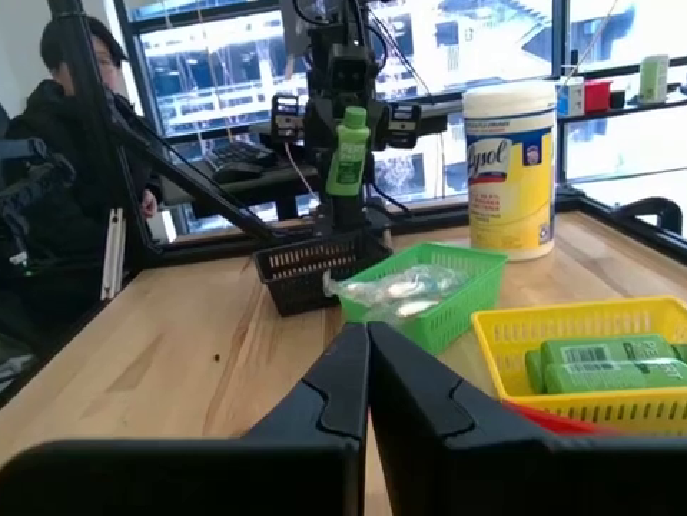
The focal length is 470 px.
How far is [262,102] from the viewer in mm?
3528

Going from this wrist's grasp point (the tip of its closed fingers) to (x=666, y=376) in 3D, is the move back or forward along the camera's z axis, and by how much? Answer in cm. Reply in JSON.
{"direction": "forward", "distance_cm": 17.3}

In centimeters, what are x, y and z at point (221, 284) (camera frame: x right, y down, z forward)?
(-18.3, 4.0, 68.8)

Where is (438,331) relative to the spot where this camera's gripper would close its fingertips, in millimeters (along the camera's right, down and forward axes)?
(78, 47, 311)

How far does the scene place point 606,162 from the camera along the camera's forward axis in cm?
363.0

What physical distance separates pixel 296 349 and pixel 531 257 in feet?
1.094

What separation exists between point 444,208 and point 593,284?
1.150 feet

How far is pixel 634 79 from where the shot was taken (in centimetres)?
261.3

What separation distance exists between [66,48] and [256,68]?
2994mm

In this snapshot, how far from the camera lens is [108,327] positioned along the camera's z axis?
59.2 cm

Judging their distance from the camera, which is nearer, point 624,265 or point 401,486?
point 401,486

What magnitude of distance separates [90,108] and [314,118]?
394 millimetres

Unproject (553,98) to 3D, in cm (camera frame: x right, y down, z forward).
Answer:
(24.9, -19.0, 56.0)

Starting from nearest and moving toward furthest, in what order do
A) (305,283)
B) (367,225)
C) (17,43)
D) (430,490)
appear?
1. (430,490)
2. (305,283)
3. (367,225)
4. (17,43)

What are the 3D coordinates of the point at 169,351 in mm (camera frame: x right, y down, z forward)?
(-194, 105, 512)

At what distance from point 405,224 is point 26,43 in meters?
3.608

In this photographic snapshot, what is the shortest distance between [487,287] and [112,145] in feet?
1.977

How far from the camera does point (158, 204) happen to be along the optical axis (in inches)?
34.23

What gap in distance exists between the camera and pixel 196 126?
3572 millimetres

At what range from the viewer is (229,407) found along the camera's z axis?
1.316 ft

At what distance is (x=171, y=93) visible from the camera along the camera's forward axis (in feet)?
11.480

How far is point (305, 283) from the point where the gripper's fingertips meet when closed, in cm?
44.6

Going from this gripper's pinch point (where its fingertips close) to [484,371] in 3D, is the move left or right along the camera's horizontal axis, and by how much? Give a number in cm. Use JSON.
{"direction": "right", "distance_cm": 11.4}

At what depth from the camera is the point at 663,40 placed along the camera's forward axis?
3.490m

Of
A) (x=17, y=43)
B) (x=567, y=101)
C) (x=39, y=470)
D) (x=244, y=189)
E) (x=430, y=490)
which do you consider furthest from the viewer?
(x=17, y=43)

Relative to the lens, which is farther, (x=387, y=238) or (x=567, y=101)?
(x=567, y=101)

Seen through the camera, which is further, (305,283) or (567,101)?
(567,101)
